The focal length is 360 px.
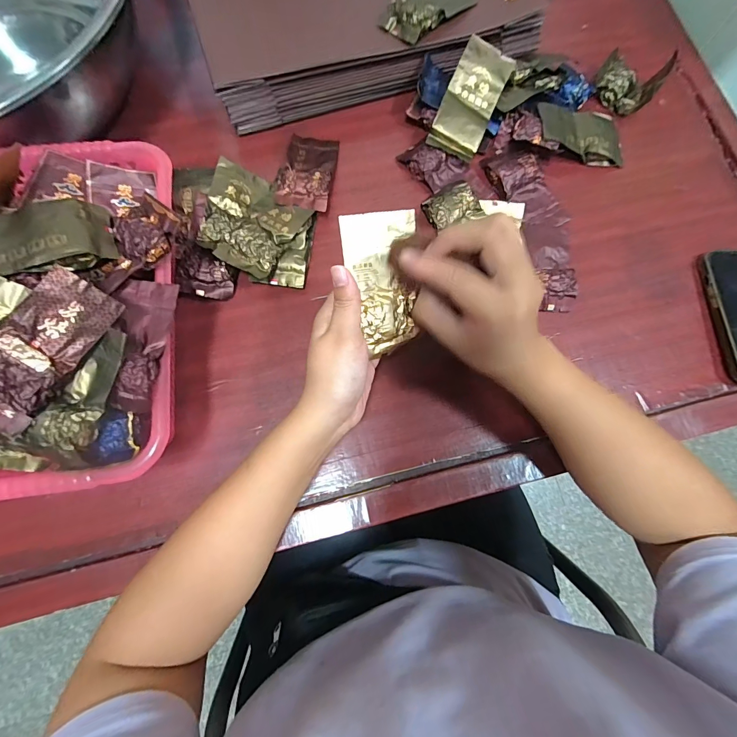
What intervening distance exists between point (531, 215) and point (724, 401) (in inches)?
10.74

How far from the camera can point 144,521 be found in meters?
0.33

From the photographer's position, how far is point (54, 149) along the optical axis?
1.072ft

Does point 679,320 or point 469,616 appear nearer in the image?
point 469,616

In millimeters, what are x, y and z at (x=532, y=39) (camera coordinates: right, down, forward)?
(202, -404, 445)

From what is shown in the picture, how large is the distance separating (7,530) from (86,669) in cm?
17.1

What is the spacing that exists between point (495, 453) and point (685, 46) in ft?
1.99

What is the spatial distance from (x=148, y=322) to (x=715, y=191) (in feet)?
2.09

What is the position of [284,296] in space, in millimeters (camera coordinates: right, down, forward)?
(-90, -77, 385)

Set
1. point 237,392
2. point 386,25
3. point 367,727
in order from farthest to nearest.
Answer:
point 386,25
point 237,392
point 367,727

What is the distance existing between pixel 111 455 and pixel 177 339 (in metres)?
0.13

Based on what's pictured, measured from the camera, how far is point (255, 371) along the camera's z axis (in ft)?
1.21

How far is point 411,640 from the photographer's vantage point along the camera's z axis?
0.29m

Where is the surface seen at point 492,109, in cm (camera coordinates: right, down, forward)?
(14.2, -29.8, 41.6)

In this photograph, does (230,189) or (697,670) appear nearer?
(697,670)

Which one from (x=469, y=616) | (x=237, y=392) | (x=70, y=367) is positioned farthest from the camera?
(x=237, y=392)

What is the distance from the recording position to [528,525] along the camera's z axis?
0.55m

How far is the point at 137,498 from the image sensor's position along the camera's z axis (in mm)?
329

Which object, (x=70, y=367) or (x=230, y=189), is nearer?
(x=70, y=367)

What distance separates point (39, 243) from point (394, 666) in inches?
16.21

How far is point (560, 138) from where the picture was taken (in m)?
0.41

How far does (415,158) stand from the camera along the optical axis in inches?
16.32

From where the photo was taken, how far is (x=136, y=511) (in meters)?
0.33
